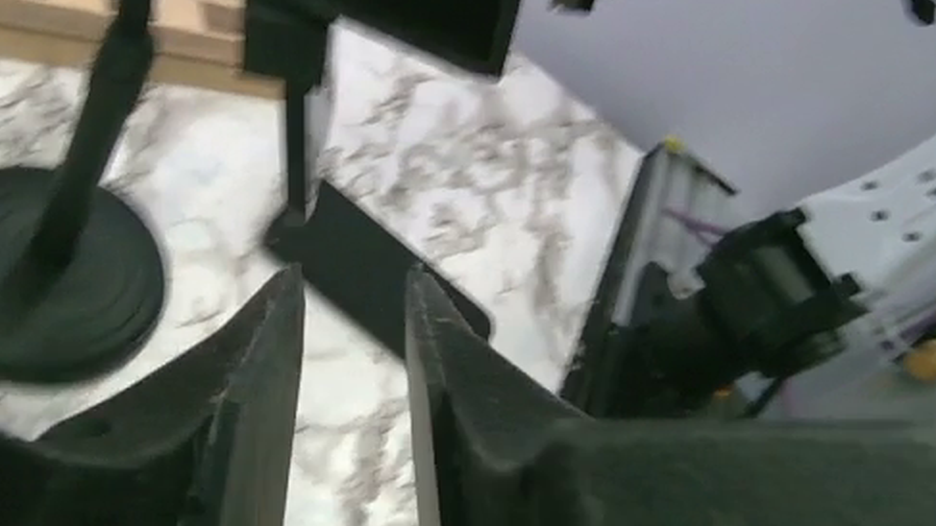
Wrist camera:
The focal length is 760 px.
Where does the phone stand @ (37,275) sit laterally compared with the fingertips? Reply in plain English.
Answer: Close to 14.7 centimeters left.
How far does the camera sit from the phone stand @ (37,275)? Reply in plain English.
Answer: 33.0 centimeters.
